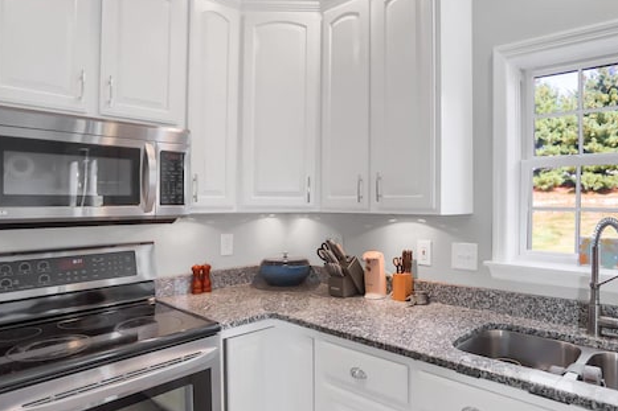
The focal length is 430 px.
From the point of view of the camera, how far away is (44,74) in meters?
1.69

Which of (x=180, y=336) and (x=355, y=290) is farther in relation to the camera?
(x=355, y=290)

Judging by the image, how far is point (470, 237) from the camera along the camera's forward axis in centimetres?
200

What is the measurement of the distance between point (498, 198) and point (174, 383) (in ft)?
5.12

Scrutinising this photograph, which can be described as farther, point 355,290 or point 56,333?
point 355,290

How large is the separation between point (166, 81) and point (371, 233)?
1.33 meters

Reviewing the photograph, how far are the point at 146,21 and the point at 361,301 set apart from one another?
5.35 ft

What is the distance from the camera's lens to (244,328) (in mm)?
1882

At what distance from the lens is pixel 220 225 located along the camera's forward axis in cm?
251

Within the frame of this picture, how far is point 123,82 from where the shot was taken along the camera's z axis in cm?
188

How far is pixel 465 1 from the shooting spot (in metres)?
1.95

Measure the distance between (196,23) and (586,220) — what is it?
2014 millimetres

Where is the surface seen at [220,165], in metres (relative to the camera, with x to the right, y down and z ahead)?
(-0.44, -0.20, 2.20)

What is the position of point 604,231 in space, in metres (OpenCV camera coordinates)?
(1.25, 0.11, 1.71)

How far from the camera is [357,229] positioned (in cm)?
254

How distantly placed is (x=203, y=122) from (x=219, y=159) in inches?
7.6

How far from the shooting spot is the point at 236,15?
2258 mm

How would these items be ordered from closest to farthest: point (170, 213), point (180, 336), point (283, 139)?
point (180, 336)
point (170, 213)
point (283, 139)

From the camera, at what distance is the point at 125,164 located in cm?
185

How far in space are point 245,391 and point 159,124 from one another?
4.13 ft

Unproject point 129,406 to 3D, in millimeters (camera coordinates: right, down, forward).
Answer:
(-609, 687, 1499)

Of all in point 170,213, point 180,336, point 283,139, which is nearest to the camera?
point 180,336
